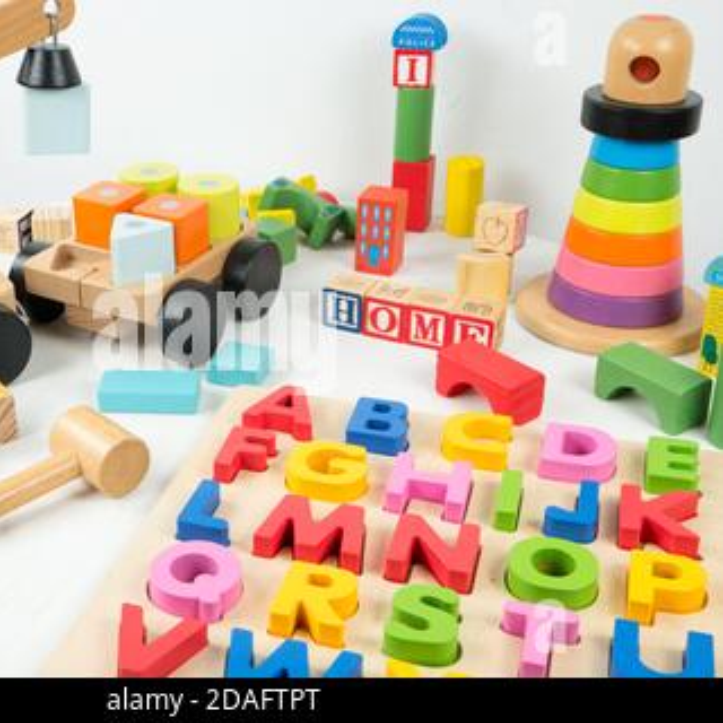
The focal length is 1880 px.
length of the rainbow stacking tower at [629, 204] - 199 mm
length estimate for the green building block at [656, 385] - 67 mm
